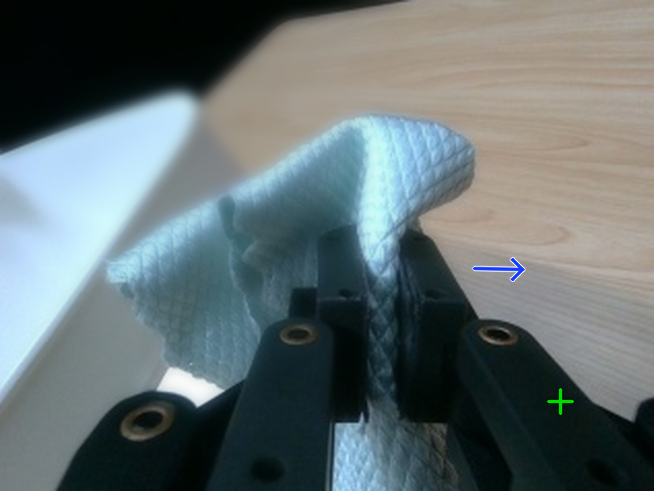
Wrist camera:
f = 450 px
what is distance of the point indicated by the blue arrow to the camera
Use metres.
roughly 0.219 metres
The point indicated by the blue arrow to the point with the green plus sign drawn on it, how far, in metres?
roughly 0.176 metres
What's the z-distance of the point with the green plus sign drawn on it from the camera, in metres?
roughly 0.057 metres
